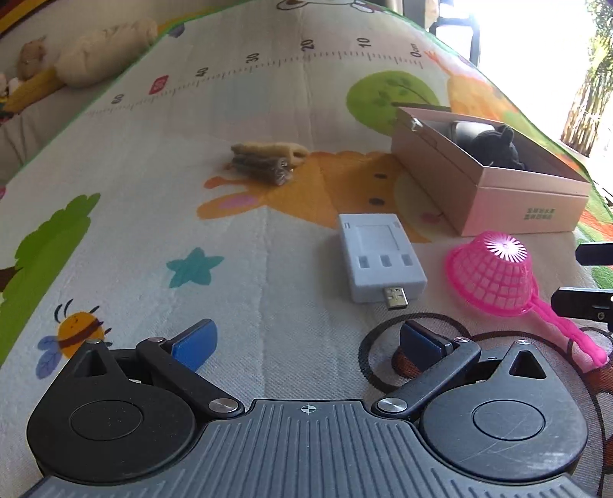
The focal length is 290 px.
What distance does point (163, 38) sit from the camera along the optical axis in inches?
19.20

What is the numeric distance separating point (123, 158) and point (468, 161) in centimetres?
45.5

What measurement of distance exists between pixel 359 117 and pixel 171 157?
0.918 feet

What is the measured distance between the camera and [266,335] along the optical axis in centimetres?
15.9

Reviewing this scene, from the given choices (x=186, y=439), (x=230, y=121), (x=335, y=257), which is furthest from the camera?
(x=230, y=121)

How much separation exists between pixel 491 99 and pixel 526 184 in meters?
0.371

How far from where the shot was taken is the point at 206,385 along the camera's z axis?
0.069 meters

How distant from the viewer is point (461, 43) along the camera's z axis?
183.7 cm

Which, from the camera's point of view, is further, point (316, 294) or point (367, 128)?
point (367, 128)

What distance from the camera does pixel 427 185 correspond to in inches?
10.95

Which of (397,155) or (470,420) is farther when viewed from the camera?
(397,155)

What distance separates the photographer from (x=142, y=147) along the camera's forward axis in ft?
1.242

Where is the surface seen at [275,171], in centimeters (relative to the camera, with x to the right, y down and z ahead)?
(-3.3, -8.2, 28.3)

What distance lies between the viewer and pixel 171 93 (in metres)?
0.423

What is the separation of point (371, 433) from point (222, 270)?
16.8 centimetres

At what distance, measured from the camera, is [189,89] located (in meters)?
0.417

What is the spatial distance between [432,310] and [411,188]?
0.548ft

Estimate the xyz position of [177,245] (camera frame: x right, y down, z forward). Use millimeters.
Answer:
(-108, -6, 222)

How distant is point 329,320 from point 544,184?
9.27 inches

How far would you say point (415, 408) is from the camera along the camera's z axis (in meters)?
0.060

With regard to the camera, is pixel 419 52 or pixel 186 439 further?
pixel 419 52

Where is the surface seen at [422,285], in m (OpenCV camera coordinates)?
(0.072, 0.020, 0.168)

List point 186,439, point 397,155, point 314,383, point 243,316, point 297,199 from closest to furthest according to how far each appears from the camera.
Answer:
point 186,439 → point 314,383 → point 243,316 → point 297,199 → point 397,155
